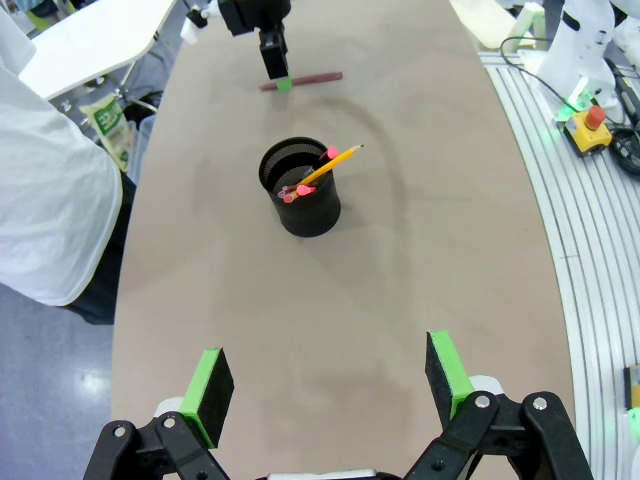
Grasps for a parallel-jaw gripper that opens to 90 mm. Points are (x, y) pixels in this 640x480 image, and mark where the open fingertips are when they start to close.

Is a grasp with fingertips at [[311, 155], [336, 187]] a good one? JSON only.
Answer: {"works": true}

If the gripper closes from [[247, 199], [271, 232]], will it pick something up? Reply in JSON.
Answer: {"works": false, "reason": "misses"}

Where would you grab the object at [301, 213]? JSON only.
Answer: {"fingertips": [[295, 175], [346, 193]]}

